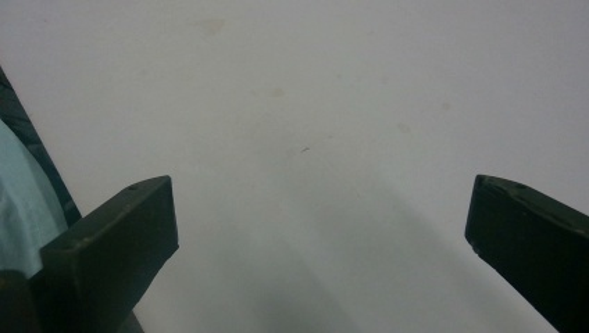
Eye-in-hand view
How far away does the surface at (x=518, y=153) sit from the point where this was shot? Answer: 20.6 cm
From where this photo was taken, how far away is the surface at (x=384, y=255)? Answer: 16.6 cm
What distance separates the surface at (x=67, y=133) from the surface at (x=452, y=314)? Answer: 24.3 cm
Does the camera see the surface at (x=67, y=133) at a greater distance than the surface at (x=346, y=287)? Answer: Yes
